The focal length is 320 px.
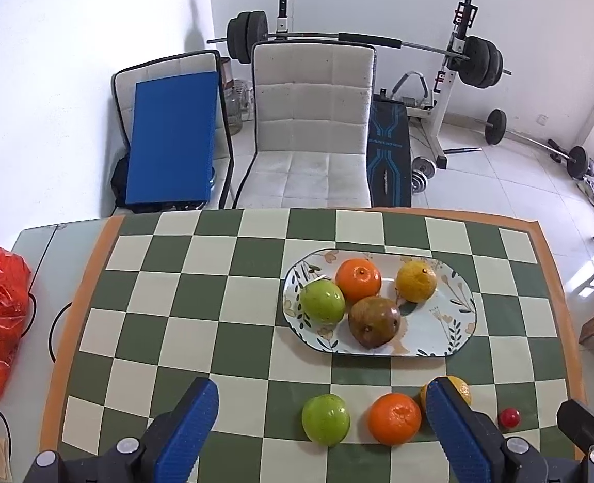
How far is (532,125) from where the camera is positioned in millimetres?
1932

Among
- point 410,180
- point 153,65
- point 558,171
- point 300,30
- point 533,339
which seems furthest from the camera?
point 558,171

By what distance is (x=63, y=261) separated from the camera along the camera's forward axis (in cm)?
50.3

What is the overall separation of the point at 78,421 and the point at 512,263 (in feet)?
2.503

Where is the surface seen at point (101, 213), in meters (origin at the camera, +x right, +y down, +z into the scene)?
(-0.684, -0.125, 0.960)

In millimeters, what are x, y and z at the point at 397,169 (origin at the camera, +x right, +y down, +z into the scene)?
(492, -375, 1509)

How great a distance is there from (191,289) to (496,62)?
1808 millimetres

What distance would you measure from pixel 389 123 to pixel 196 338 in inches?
65.07

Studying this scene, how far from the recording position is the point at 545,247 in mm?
494

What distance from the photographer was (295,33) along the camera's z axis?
1.503 meters

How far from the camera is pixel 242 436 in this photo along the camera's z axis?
326mm

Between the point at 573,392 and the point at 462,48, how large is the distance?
1807 mm

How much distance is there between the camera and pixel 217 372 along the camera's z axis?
37.8 cm

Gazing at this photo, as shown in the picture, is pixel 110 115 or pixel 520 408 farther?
pixel 110 115

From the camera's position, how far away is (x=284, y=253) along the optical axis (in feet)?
1.610

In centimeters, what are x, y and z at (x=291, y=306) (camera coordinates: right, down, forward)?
(-0.8, 8.6, 41.2)

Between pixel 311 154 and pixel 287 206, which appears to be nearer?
pixel 287 206

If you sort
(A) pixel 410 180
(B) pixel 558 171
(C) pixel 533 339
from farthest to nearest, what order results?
(B) pixel 558 171
(A) pixel 410 180
(C) pixel 533 339

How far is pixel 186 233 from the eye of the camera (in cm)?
52.3

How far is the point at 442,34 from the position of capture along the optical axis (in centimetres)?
156.1

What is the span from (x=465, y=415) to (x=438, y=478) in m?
0.328

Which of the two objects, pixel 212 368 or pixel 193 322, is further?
pixel 193 322

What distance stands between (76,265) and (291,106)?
0.821 metres
